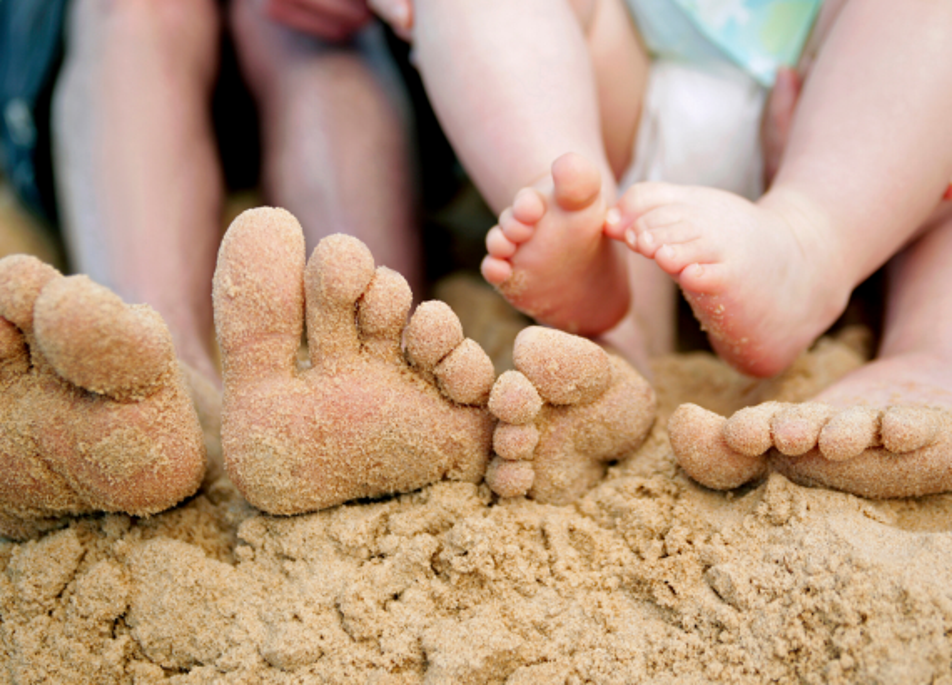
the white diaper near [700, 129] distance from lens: 61.5 centimetres
